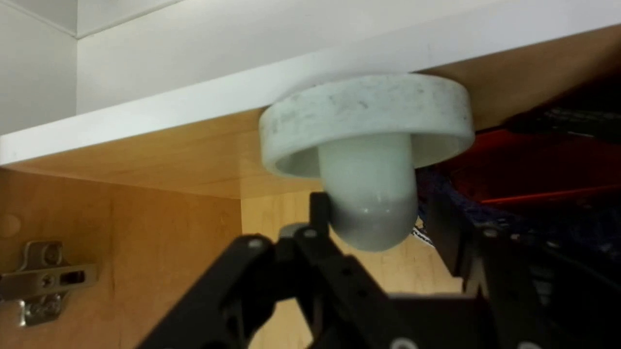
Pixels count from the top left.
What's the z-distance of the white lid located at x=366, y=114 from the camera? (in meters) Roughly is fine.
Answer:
0.13 meters
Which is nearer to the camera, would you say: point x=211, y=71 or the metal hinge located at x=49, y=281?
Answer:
the metal hinge located at x=49, y=281
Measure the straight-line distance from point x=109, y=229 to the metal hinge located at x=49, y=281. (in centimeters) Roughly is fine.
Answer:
6 centimeters
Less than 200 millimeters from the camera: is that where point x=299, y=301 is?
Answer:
yes
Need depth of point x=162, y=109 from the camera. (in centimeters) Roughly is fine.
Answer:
17 centimeters
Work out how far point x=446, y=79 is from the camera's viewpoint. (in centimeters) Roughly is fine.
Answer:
14 centimeters
